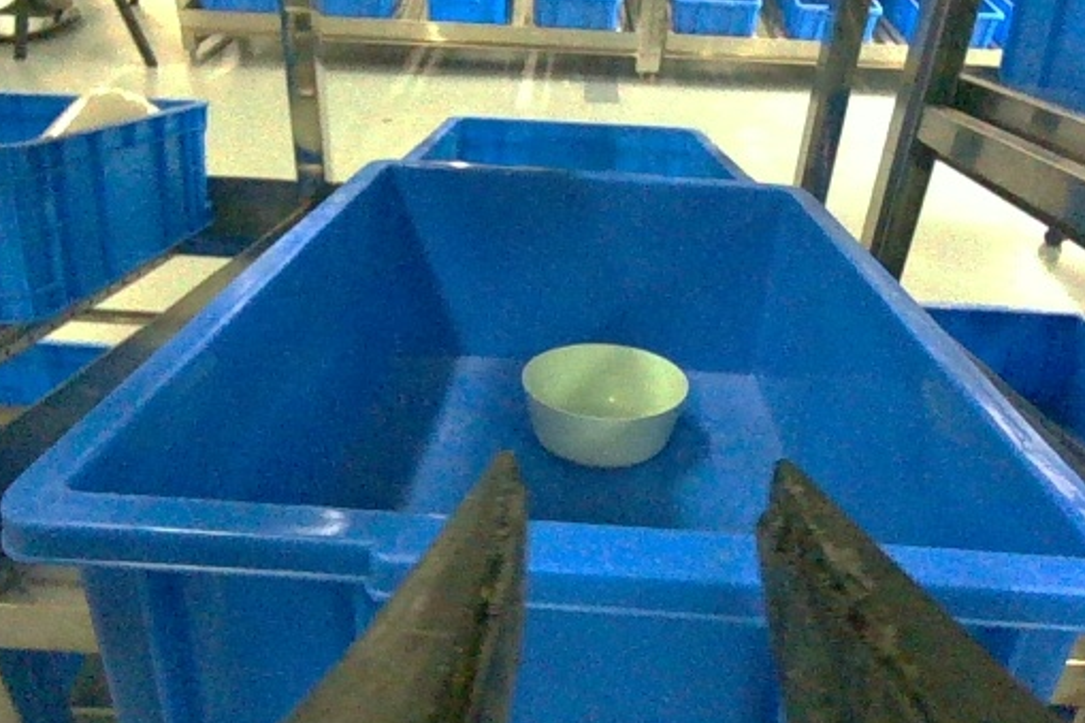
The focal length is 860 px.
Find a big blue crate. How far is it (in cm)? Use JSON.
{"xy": [188, 515], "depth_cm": 24.9}
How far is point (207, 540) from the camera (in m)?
0.244
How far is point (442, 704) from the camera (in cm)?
6.4
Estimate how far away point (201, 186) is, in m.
1.052
